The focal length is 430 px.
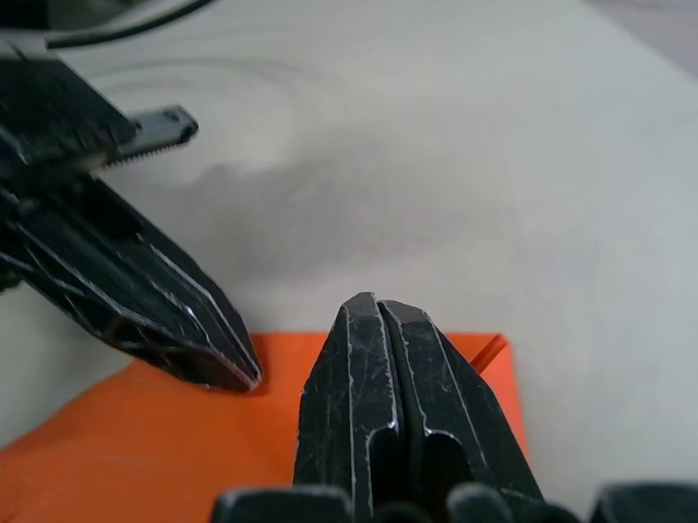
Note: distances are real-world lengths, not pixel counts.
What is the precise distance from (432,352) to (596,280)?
4.03 inches

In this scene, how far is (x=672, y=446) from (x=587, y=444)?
0.073ft

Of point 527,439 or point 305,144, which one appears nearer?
point 527,439

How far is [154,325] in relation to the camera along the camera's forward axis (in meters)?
0.111

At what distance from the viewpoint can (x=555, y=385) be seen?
125mm

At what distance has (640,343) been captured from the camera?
0.429 feet

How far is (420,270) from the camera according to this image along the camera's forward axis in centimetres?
15.0

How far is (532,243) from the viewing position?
0.506ft

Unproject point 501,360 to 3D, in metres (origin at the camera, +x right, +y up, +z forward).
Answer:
(0.046, -0.030, 0.128)

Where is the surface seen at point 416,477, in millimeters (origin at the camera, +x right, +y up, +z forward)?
(10, -31, 60)

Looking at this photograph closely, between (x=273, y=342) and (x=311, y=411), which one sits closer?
(x=311, y=411)

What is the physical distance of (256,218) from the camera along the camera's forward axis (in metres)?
0.165

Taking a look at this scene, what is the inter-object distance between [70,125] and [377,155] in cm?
11.2

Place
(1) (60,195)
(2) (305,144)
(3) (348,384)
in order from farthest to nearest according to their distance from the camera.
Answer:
(2) (305,144)
(1) (60,195)
(3) (348,384)

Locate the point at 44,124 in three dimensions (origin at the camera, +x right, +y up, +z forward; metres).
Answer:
(-0.080, 0.036, 0.111)

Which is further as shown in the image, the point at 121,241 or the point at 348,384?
the point at 121,241

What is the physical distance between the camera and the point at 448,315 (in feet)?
0.459

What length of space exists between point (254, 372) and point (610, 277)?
0.398ft

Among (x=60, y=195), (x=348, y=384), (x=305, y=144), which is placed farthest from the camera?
(x=305, y=144)

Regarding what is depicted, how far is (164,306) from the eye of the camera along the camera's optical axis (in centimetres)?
11.4

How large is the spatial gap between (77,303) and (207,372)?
0.038 m

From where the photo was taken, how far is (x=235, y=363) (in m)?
0.121

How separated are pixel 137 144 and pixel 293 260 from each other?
6.3 centimetres
